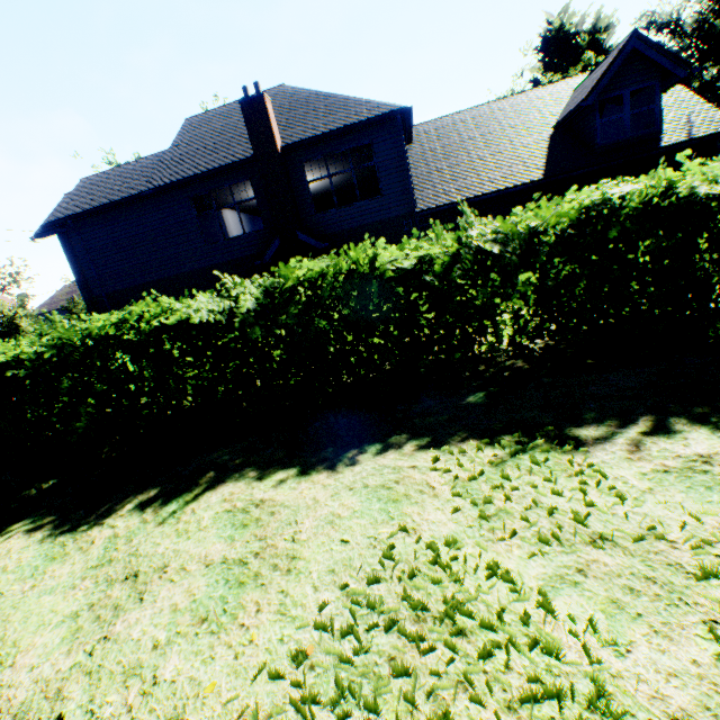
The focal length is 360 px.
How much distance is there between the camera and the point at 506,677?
1.89 meters

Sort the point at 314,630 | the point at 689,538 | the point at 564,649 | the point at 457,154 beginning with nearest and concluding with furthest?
the point at 564,649 → the point at 314,630 → the point at 689,538 → the point at 457,154

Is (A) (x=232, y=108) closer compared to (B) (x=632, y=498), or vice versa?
(B) (x=632, y=498)

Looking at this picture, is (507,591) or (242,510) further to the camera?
(242,510)

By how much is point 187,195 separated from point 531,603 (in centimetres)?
1731

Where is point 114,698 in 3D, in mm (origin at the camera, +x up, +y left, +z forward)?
(-2063, 1500, 2197)

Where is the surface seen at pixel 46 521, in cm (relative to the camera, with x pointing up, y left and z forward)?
(-219, 425, 488)

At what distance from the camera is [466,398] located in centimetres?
504

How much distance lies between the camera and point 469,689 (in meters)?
1.86

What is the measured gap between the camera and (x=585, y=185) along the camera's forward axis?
42.4 feet

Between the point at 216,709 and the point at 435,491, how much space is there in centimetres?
215

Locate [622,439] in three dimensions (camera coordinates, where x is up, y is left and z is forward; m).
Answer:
(-0.76, -2.52, 3.45)

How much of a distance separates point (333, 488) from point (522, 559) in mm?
1799

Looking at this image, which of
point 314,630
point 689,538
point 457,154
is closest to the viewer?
point 314,630

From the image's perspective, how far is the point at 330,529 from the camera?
3094 mm

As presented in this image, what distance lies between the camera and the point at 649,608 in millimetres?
2113

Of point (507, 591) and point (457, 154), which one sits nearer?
point (507, 591)

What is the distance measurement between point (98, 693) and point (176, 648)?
0.48 m

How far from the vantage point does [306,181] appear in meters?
14.2

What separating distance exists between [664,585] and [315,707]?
2.17m

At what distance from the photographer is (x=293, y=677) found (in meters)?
2.03

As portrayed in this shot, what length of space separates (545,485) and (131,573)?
3.92 m

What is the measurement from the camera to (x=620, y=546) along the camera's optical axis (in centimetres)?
253
